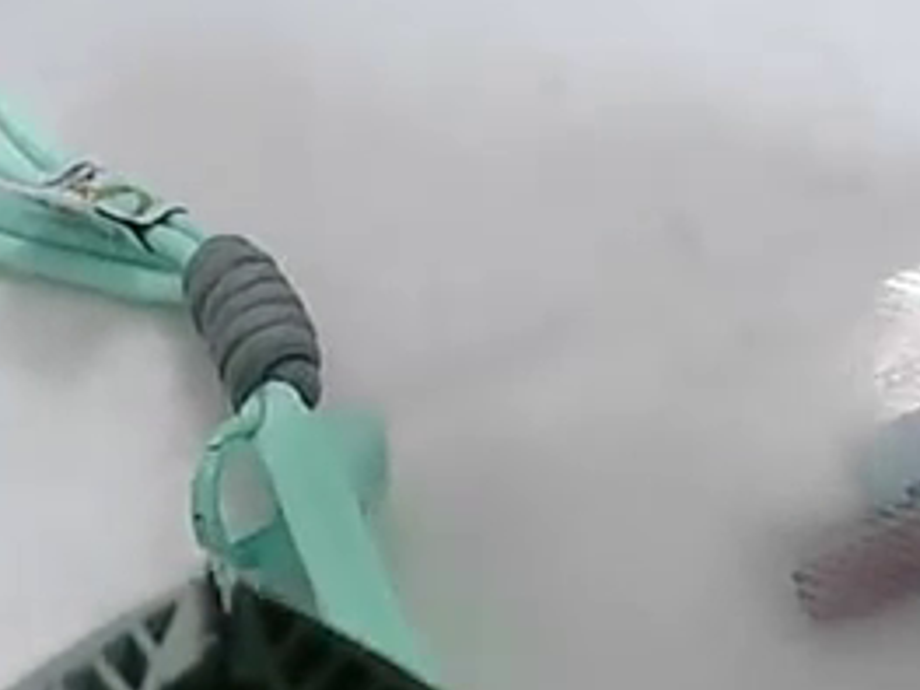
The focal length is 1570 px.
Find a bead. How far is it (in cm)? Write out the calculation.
Pixel: (250, 309)
Edges: (205, 343), (302, 301)
Apparent span = sqrt((302 - 205)^2 + (343 - 301)^2) = 106 px
Physical span: about 1.8 cm
Distance = focal length * physical span / apparent span = 1570 * 1.8 / 106 = 26.7 cm
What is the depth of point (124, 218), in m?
0.300
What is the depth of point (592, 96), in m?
0.303
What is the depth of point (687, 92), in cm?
29.7
